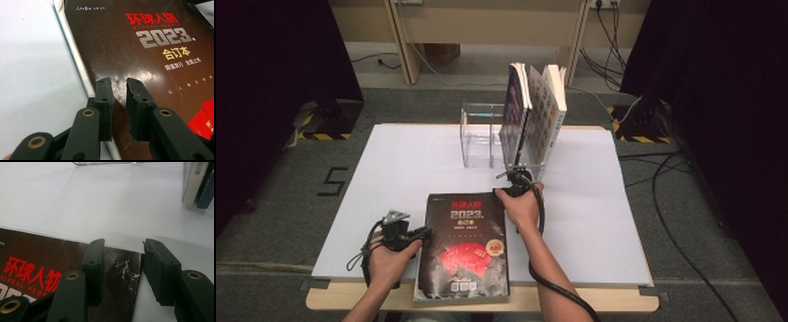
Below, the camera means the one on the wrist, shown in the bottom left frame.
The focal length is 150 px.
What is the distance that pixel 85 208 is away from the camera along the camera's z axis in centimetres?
15.2

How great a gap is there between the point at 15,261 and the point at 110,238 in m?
0.102

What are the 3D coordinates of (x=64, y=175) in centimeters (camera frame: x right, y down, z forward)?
(-5.2, -8.2, 18.8)

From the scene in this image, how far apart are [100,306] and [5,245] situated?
134mm

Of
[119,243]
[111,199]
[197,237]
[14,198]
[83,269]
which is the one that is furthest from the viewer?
[14,198]

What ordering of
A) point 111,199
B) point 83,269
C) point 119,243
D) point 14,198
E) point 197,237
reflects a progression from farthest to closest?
point 14,198
point 111,199
point 119,243
point 197,237
point 83,269

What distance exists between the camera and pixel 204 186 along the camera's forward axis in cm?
8.5

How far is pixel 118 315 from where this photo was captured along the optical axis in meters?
0.097

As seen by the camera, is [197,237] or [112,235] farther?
[112,235]

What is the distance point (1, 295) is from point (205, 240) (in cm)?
17.9

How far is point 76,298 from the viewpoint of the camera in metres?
0.056

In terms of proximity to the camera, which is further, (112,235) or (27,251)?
(27,251)

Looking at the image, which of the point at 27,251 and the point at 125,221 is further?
the point at 27,251

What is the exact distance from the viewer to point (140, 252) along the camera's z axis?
11.1cm

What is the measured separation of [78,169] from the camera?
0.597 ft

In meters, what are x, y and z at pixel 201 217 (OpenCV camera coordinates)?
(0.066, -0.017, 0.104)

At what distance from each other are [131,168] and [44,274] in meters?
0.128

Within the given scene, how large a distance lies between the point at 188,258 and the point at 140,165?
99 mm

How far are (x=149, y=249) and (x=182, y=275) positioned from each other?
0.076ft

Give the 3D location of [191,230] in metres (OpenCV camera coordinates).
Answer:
(0.058, -0.008, 0.103)

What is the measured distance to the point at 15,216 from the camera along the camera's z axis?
0.195 metres

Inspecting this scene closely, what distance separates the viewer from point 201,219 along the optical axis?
0.104 m

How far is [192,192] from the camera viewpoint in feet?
0.310
